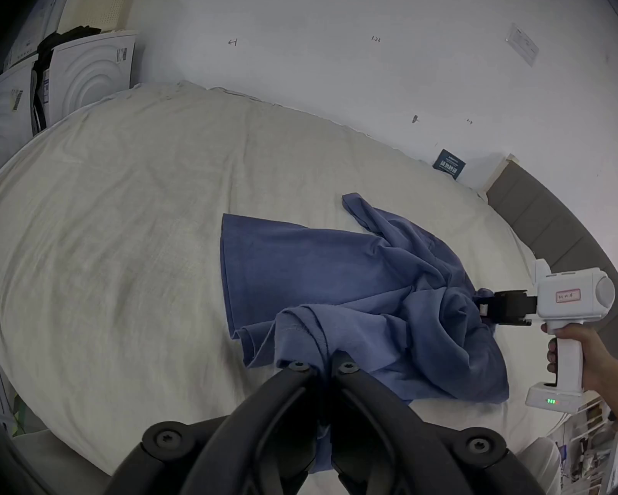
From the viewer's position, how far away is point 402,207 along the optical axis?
1.495ft

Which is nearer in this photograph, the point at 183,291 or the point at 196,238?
the point at 183,291

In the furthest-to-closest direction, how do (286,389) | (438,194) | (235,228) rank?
1. (438,194)
2. (235,228)
3. (286,389)

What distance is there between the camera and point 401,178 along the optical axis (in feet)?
1.95

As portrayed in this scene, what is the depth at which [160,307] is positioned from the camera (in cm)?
17.5

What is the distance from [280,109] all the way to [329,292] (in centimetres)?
82.6

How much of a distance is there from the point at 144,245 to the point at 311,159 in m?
0.38

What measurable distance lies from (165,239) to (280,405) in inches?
9.30

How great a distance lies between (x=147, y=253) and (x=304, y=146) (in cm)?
43.6

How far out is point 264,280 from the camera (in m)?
0.23

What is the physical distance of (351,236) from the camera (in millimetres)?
301

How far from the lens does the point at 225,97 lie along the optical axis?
709 mm

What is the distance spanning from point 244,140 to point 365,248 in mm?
356

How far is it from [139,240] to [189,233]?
0.210 ft

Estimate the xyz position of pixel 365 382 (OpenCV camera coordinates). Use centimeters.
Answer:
(2.1, 5.1, 7.1)

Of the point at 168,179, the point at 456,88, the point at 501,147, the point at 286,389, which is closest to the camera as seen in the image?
the point at 286,389

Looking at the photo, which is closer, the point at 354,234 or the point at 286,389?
the point at 286,389

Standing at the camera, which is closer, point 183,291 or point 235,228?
point 183,291

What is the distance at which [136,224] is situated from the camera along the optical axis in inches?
8.74

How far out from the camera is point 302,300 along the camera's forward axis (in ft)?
0.73

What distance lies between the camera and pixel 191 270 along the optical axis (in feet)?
0.69

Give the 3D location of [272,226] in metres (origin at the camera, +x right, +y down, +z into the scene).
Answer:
(-0.048, -0.028, 0.281)

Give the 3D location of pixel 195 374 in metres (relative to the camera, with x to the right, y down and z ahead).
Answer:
(-0.098, 0.105, 0.149)
